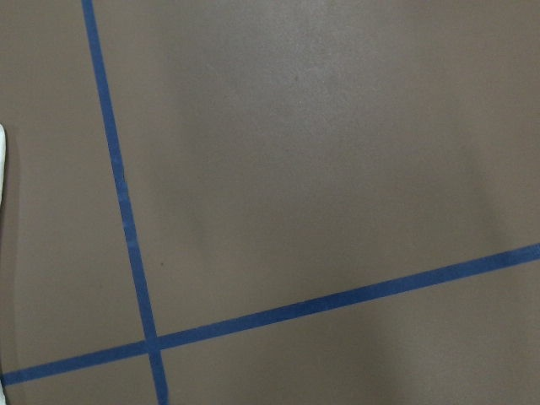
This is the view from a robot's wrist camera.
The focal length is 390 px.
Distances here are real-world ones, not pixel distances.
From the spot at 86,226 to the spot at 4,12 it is 21.8 cm.
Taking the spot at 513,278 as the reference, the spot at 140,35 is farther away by 6.8 cm.
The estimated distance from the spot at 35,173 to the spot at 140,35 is 14.6 cm.
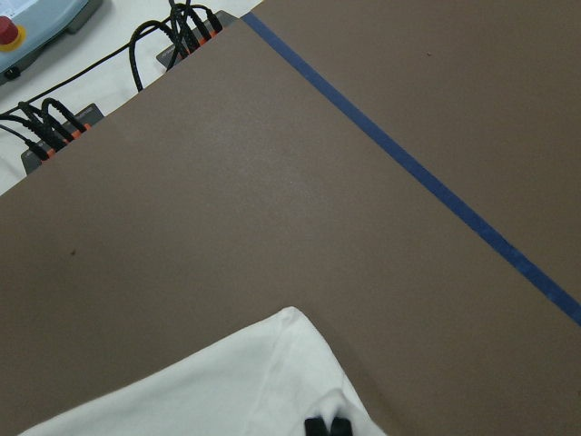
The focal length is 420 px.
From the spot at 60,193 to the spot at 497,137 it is 31.6 cm.
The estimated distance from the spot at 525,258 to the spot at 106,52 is 47.2 cm.
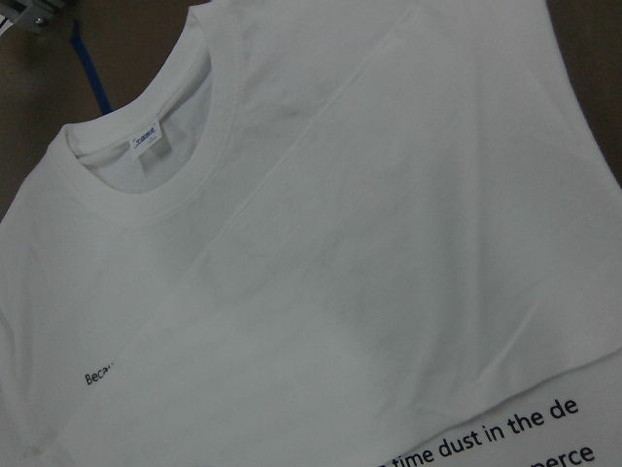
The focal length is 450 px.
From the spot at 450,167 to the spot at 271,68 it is 14.1 cm.
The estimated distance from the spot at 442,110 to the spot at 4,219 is 39.1 cm.
